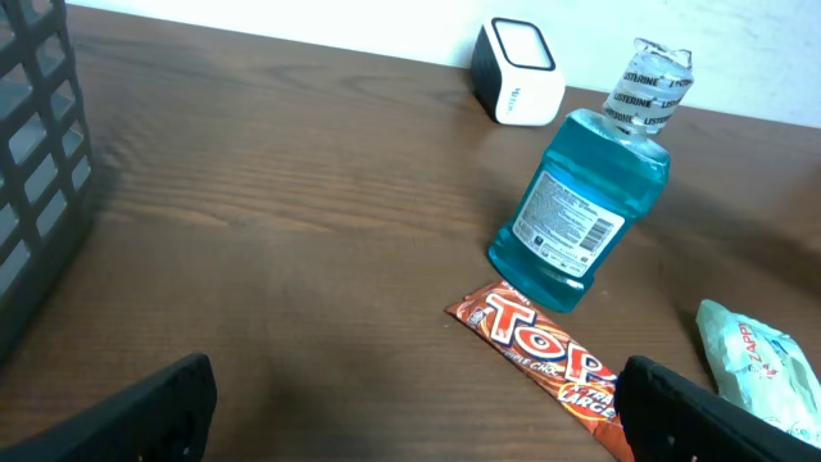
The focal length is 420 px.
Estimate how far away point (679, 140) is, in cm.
59.5
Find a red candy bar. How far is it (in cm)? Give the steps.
Position in the image: (494, 312)
Opposite edges: (539, 384), (575, 342)
Apparent span = √((575 - 539)² + (384 - 342)²) = 55 px
True span ≈ 3.5 cm
Depth = focal length × true span / apparent span = 420 × 3.5 / 55 = 26.7 cm
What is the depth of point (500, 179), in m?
0.417
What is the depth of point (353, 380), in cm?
23.6
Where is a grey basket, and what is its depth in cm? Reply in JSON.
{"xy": [44, 128], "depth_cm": 19.3}
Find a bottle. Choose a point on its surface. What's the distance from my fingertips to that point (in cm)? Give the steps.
Where the fingertips would meet: pixel (409, 379), depth ≈ 9.5 cm
Bottle: pixel (599, 179), depth ≈ 24.1 cm
Forward = object depth - fingertip depth = 24.1 - 9.5 = 14.6 cm
Right of the fingertips ≈ 10.9 cm
Down from the fingertips ≈ -6.5 cm
Distance = √(forward² + right² + down²) = √(14.6² + 10.9² + (-6.5)²) = 19.3 cm
